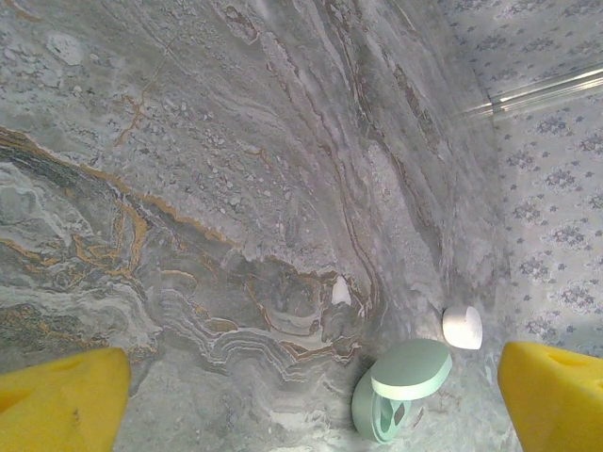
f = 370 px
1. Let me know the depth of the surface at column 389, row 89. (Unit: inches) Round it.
13 inches
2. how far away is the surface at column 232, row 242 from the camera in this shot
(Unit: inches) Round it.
7 inches
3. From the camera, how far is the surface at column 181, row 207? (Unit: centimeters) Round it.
15 centimeters
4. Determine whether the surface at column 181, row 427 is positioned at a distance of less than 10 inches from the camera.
Yes
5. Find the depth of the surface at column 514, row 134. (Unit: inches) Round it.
32 inches
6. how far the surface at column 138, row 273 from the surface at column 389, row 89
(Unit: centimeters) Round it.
28 centimeters
